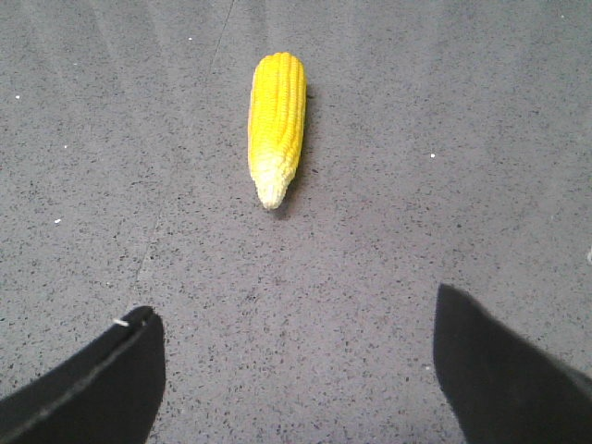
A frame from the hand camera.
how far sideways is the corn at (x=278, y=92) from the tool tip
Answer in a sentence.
To be in line with the corn at (x=278, y=92), the fingertips should slide 1.8 cm to the left.
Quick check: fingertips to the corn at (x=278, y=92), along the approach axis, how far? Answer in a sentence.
Along the gripper's pointing direction, the corn at (x=278, y=92) lies ahead of the fingertips by 30.8 cm.
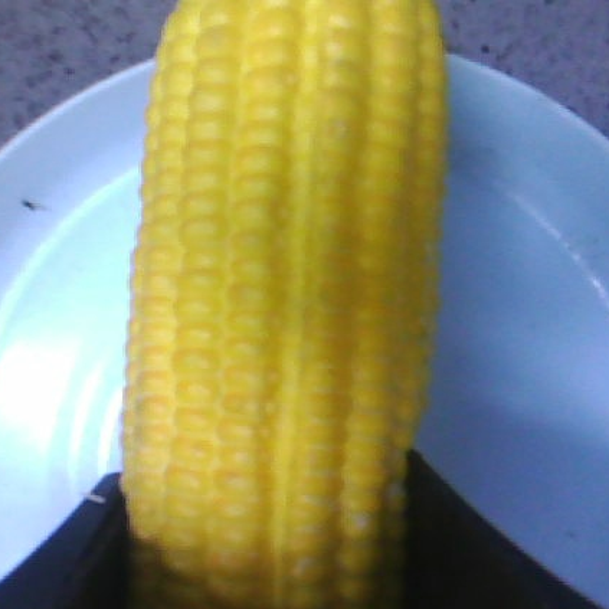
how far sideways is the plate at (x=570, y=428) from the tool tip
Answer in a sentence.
To be in line with the plate at (x=570, y=428), the fingertips should slide 6.5 cm to the right.
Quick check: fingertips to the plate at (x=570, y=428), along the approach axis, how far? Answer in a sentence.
Along the gripper's pointing direction, the plate at (x=570, y=428) lies ahead of the fingertips by 4.0 cm.
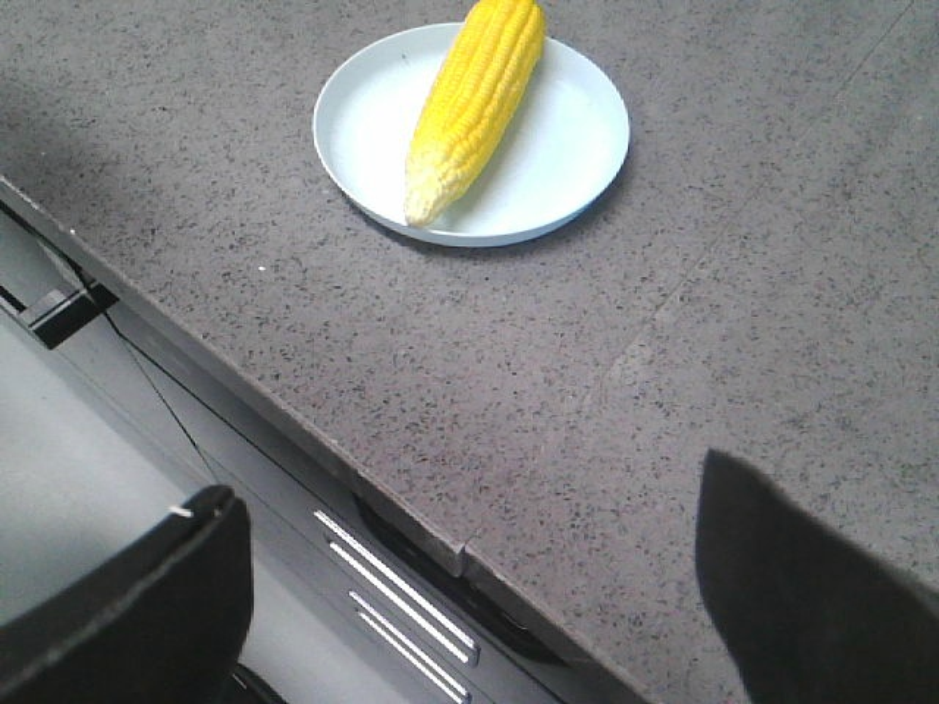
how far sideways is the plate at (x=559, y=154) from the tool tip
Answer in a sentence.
To be in line with the plate at (x=559, y=154), the fingertips should slide 5.1 cm to the right.
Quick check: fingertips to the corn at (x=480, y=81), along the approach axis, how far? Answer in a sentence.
Along the gripper's pointing direction, the corn at (x=480, y=81) lies ahead of the fingertips by 32.4 cm.
